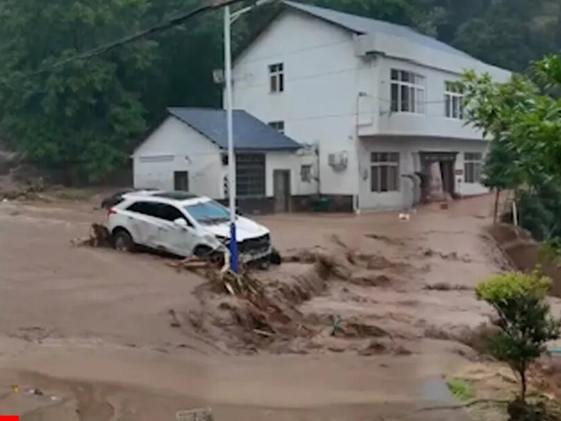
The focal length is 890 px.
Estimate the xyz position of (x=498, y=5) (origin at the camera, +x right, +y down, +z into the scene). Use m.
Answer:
(9.73, -9.14, 39.98)

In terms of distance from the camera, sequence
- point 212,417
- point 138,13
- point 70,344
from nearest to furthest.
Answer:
point 212,417
point 70,344
point 138,13

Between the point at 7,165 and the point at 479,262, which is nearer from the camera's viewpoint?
the point at 479,262

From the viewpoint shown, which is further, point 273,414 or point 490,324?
point 490,324

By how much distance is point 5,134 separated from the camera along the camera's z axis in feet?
134

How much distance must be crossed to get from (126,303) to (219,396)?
5.80 m

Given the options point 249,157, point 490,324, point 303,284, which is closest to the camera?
point 490,324

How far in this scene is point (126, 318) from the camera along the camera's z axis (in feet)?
45.2

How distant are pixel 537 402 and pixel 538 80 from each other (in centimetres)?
291

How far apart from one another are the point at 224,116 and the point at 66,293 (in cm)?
1625

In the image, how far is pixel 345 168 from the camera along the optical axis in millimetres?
28852

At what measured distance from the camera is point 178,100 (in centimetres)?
3933

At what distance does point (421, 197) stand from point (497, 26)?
1226cm

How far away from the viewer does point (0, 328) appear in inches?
489

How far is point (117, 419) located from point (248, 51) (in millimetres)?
25325

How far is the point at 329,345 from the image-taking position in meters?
13.5

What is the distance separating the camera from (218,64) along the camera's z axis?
124 ft

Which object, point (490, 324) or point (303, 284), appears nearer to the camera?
point (490, 324)

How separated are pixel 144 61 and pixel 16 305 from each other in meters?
23.0

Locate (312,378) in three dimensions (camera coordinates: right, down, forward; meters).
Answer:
(0.38, 2.01, 10.59)

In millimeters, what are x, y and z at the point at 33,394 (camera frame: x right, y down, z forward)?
(-2365, 1754, 8423)

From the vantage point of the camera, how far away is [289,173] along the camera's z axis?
3028 centimetres

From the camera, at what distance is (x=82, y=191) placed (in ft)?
122
